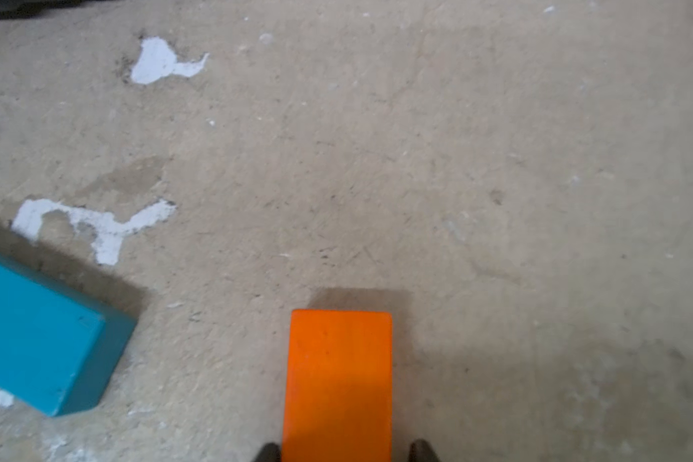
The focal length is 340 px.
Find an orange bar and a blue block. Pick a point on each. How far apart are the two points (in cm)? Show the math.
Orange bar: pixel (336, 442), depth ≈ 8.5 cm
Blue block: pixel (10, 324), depth ≈ 10.0 cm
Offset across the image ≈ 10.1 cm
Depth offset = 10.0 − 8.5 = 1.5 cm
Distance = √(offset across the image² + depth offset²) = √(10.1² + 1.5²) = 10.2 cm
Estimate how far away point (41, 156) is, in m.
0.130
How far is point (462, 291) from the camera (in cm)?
10.8
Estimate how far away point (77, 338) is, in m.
0.097
